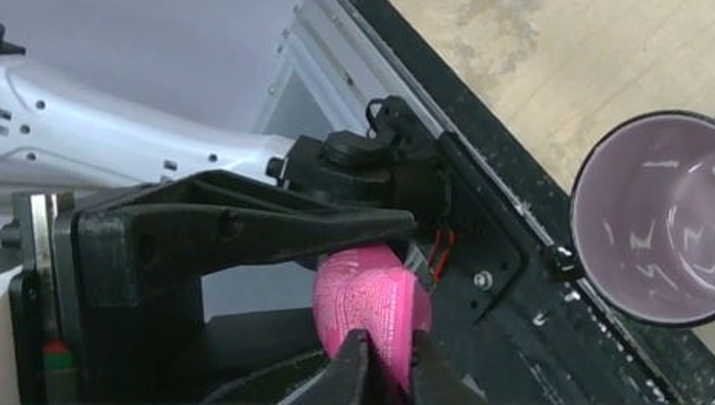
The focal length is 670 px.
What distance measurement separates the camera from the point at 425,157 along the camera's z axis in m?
0.518

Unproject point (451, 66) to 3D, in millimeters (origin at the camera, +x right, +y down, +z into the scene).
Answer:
(76, -109, 526)

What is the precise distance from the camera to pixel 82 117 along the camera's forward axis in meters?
0.419

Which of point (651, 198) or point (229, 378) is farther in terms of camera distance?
point (651, 198)

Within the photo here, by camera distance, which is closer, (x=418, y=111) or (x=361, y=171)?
(x=361, y=171)

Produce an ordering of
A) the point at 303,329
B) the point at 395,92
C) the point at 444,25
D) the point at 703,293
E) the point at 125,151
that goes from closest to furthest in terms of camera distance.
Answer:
the point at 303,329 → the point at 703,293 → the point at 125,151 → the point at 444,25 → the point at 395,92

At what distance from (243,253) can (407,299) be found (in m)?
0.069

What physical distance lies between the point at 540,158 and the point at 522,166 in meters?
0.021

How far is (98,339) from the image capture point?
0.535 ft

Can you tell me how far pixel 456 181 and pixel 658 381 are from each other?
199mm

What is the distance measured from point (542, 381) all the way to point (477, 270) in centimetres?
9.0

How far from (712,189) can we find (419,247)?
247 millimetres

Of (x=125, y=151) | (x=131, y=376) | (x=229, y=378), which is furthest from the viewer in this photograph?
(x=125, y=151)

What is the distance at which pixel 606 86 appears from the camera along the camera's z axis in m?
0.412

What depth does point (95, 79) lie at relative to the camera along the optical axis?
26.15 inches

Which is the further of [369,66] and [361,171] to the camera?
[369,66]

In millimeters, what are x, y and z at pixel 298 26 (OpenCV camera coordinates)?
(-62, -187, 707)

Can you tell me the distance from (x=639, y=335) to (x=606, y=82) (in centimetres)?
15.9

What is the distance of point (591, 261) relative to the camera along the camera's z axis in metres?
0.294

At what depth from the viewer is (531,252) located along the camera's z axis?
455 mm

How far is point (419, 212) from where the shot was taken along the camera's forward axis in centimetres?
48.7

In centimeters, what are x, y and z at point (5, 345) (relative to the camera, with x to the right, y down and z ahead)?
(-7.7, 3.1, 15.2)

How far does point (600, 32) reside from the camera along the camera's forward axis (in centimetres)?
41.7
